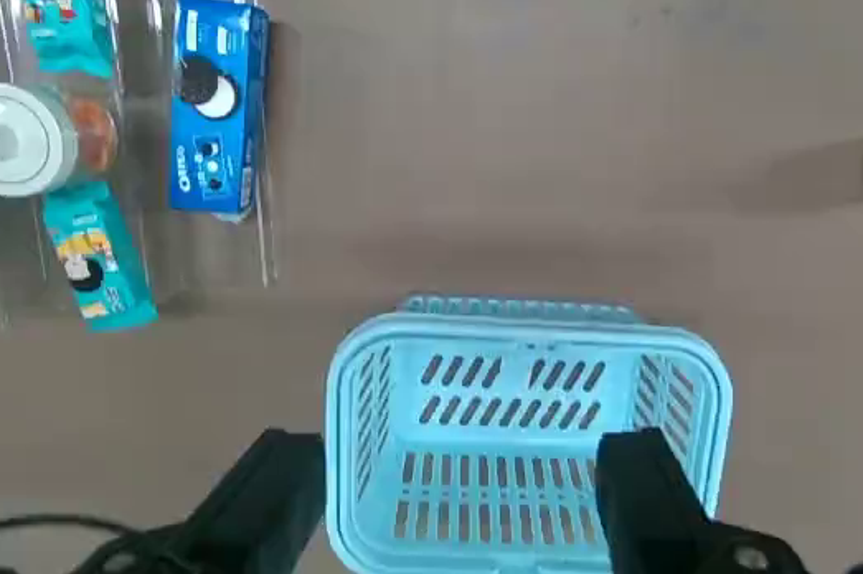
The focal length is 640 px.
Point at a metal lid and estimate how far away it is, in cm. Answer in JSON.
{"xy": [22, 142], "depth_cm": 44.1}
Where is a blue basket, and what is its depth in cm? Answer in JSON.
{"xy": [527, 452], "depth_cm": 70.1}
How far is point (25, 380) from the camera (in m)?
0.659
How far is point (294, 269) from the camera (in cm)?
64.8
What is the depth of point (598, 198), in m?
0.649
